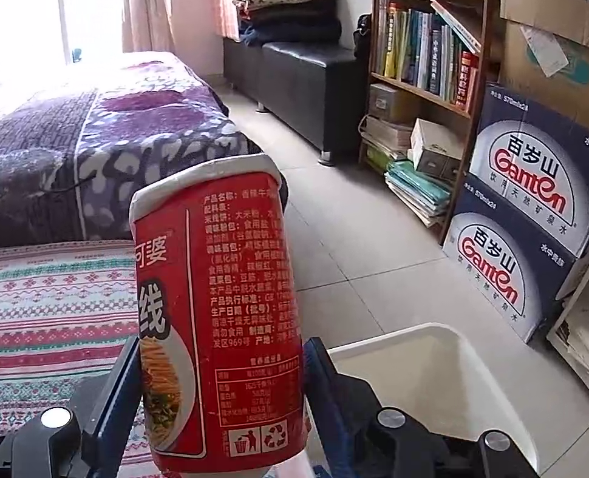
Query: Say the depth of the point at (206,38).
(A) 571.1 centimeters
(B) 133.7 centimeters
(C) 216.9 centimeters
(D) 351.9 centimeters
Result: (C)
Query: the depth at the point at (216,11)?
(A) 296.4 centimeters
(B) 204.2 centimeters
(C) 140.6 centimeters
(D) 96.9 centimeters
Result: (B)
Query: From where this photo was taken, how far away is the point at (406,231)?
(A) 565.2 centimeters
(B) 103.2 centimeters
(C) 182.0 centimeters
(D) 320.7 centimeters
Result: (B)
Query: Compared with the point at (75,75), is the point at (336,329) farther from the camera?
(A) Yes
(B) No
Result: (B)
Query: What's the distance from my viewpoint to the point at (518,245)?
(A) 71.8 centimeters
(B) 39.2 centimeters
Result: (A)
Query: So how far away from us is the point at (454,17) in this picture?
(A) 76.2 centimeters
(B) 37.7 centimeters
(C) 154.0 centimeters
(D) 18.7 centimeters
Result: (A)
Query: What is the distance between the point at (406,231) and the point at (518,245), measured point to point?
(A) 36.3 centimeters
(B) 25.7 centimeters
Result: (A)
